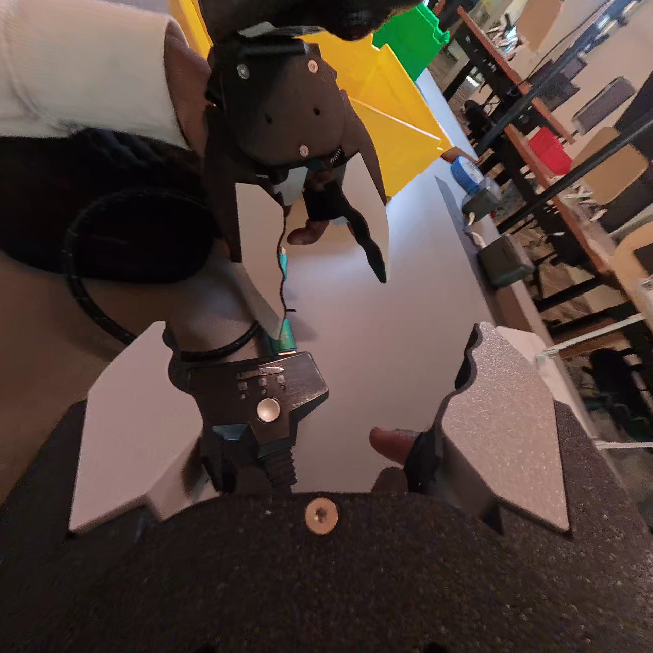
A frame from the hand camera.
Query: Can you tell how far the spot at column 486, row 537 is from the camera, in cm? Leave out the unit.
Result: 5
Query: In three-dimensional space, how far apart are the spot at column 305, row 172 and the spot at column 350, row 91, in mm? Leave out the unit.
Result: 388
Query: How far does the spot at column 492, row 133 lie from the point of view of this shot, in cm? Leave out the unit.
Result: 77
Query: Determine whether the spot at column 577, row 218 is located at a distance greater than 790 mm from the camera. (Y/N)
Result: Y.
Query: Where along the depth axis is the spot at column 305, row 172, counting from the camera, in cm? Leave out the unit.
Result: 19
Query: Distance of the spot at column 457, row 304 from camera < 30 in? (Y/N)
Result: Y.
